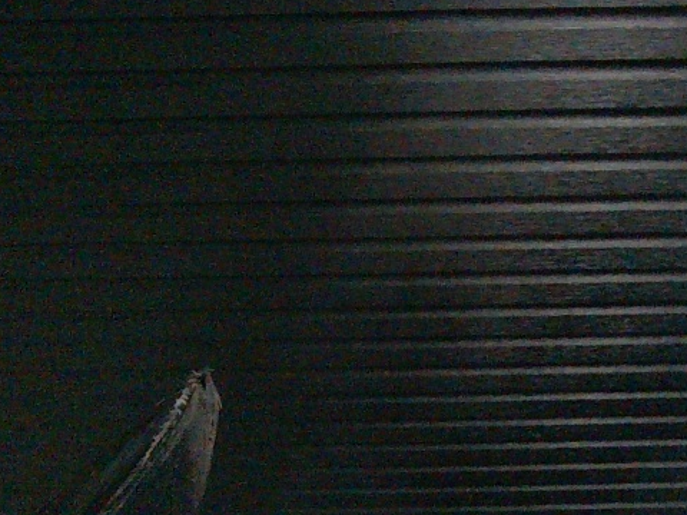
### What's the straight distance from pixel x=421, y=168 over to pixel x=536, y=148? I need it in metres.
0.058 m

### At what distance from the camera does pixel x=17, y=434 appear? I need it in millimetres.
402 mm

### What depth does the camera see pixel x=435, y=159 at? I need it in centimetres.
28.8 cm

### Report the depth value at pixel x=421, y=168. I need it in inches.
11.4 in

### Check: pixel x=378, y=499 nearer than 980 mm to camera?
yes

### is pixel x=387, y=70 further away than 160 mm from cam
yes

